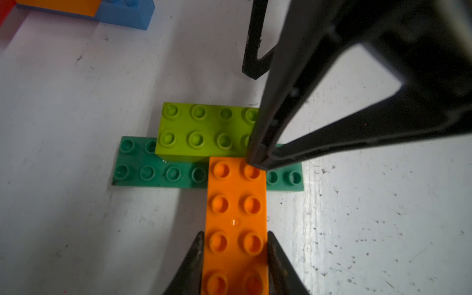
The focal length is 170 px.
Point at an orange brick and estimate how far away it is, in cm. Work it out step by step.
Position in the image: (235, 273)
Edge pixels: (205, 226), (266, 226)
Size in pixels = 266 - 205 = 61 px
Actual size ≈ 3.0 cm
Depth = focal length · actual size / size in pixels = 170 · 3.0 / 61 = 8.4 cm
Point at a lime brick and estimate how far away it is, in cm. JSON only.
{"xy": [202, 131], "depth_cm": 9.8}
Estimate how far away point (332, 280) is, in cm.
11.7
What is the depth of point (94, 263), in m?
0.109
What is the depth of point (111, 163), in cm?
12.7
